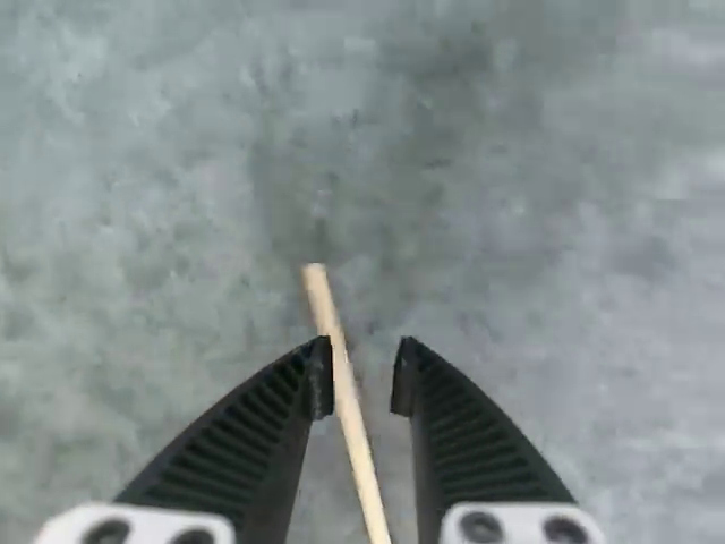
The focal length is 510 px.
[request] Check whether the spot at (78, 104) lies at a greater depth than the spot at (534, 393). True or false?
[reply] False.
[request] What's the range from the camera to the spot at (444, 253)?
[reply] Approx. 0.130 meters.
[request] Can you tell how far the chopstick at pixel (330, 329) is from the camera?
[reply] Approx. 0.134 meters.
[request] Is the spot at (47, 317) at less than 0.084 meters from the camera? True or false?
[reply] False.
[request] Range to the spot at (691, 79)?
[reply] Approx. 0.122 meters.
